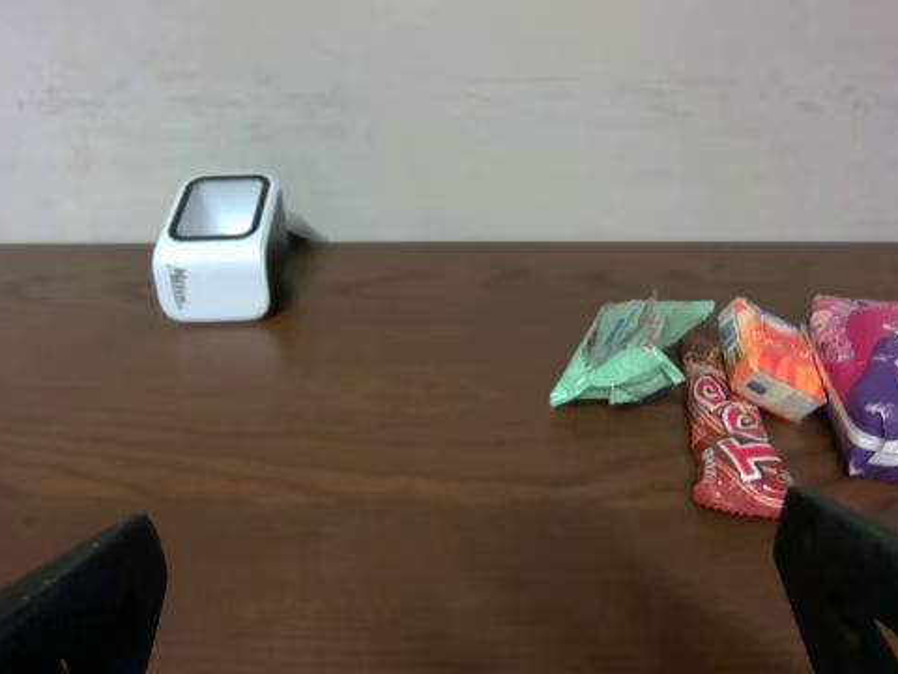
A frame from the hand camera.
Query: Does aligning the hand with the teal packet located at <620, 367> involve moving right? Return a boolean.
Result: true
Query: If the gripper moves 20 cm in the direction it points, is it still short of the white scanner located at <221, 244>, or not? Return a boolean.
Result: true
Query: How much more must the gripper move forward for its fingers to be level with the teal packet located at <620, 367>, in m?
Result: roughly 0.256 m
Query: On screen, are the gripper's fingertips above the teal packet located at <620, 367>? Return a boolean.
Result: false
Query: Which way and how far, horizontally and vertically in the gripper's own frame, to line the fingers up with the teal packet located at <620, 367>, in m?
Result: 0.099 m to the right / 0.100 m down
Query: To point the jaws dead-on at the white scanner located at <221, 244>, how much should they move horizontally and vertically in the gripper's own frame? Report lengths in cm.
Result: 18.0 cm to the left / 5.8 cm down
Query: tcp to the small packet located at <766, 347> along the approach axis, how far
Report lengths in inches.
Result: roughly 10.3 in
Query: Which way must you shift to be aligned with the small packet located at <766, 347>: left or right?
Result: right
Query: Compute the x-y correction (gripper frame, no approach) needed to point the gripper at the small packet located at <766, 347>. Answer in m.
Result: 0.188 m to the right / 0.089 m down
